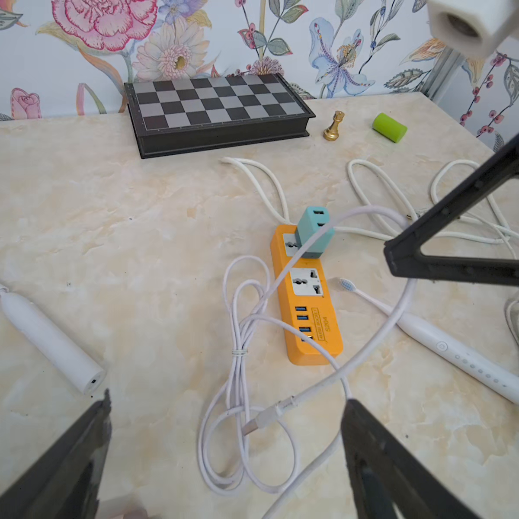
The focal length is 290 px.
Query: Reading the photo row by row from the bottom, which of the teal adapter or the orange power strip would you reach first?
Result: the orange power strip
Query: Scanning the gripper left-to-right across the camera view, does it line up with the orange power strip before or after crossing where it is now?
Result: after
